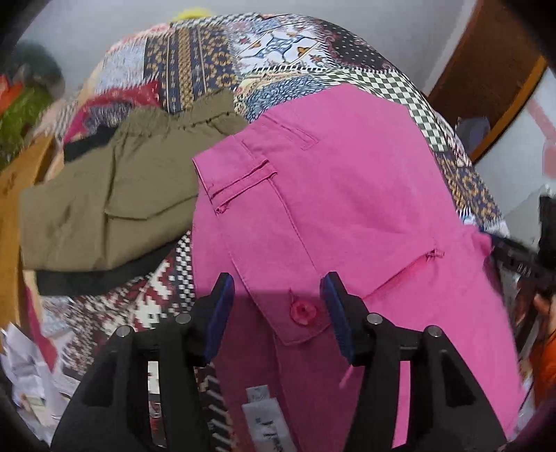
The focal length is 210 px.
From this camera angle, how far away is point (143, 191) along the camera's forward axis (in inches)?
6.85

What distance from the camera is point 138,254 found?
16.1 cm

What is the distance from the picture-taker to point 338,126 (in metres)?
0.16

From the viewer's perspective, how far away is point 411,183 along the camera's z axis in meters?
0.15

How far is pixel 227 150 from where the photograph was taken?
0.15 metres

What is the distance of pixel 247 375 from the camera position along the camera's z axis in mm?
91

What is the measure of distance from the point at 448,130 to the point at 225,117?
44.3 cm

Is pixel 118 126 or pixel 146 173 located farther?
pixel 118 126

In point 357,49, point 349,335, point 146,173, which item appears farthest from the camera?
point 357,49

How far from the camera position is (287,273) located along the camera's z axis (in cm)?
11.3

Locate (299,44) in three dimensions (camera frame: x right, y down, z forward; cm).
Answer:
(3.9, -35.7, 31.3)

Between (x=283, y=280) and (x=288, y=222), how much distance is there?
0.04m

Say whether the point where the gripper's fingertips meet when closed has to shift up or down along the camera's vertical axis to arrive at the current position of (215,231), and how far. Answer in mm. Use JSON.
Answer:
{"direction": "up", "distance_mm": 30}

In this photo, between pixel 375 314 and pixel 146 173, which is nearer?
pixel 375 314

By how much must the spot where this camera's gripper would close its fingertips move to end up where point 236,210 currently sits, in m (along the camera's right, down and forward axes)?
(-0.027, -0.043, 0.002)

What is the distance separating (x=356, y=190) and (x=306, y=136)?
0.179ft

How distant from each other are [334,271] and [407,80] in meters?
0.46

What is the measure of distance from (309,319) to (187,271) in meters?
0.09

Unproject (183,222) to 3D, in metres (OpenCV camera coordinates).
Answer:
(-0.078, -0.001, 0.161)

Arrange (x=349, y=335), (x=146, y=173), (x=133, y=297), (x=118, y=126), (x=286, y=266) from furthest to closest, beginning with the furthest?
(x=118, y=126)
(x=146, y=173)
(x=133, y=297)
(x=286, y=266)
(x=349, y=335)

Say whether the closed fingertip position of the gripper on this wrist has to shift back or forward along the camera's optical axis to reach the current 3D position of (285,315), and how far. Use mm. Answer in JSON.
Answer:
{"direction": "back", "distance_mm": 28}

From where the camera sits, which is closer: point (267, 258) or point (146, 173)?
point (267, 258)

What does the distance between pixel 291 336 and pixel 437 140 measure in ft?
1.32

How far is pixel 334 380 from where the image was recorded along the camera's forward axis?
0.09 metres

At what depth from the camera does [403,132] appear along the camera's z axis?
0.650 ft

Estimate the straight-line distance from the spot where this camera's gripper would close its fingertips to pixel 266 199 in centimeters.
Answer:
5.0

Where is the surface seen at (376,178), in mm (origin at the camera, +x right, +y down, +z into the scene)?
(71, -33, 143)
